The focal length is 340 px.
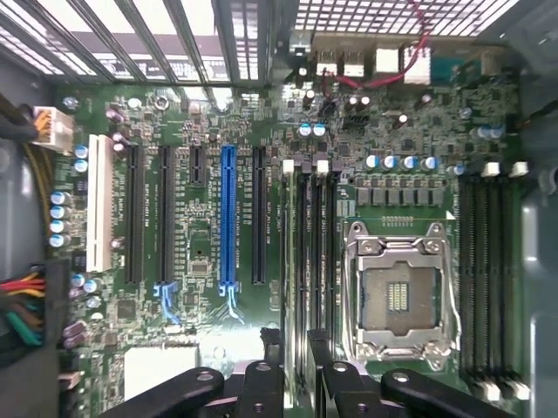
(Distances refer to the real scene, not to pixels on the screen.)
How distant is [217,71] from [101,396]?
0.736 feet

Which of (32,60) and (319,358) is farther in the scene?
(32,60)

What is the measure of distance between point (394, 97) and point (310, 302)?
15.4 centimetres

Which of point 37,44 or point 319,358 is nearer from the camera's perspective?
point 319,358

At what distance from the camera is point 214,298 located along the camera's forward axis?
23.0cm

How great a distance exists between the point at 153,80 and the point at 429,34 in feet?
0.574

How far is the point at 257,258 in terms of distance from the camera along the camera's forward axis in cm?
23.0

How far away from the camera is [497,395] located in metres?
0.220

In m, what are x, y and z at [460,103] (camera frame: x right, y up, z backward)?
(0.131, 0.079, -0.244)

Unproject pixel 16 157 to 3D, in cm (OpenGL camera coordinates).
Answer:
(-15.4, 3.3, -19.9)

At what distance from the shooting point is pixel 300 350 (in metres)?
0.230

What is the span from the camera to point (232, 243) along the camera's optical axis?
8.94 inches

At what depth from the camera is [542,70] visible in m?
0.195

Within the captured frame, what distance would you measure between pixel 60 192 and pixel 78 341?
0.323 ft

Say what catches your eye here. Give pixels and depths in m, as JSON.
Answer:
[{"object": "empty CPU socket", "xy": [400, 297], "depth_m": 0.234}, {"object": "motherboard", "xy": [201, 245], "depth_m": 0.230}]

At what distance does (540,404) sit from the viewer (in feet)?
0.752

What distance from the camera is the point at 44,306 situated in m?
0.202
